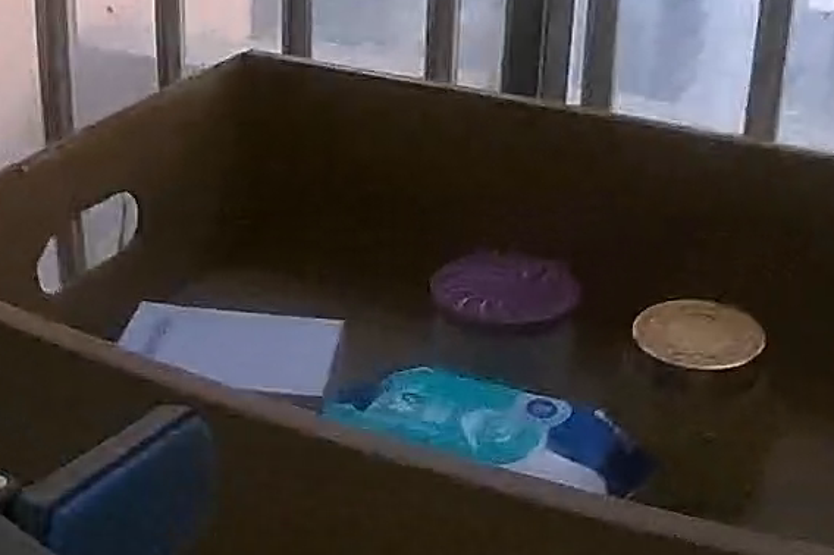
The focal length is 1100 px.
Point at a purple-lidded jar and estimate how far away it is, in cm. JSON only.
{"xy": [502, 291], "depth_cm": 49.3}
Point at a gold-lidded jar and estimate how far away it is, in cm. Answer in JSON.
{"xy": [696, 335], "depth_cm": 44.2}
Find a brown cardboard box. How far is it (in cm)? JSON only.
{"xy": [426, 546], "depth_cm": 27.8}
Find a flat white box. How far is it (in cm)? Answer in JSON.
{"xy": [235, 339], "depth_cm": 46.1}
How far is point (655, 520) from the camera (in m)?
0.26
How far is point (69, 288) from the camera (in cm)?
47.7
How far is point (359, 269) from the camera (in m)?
0.59
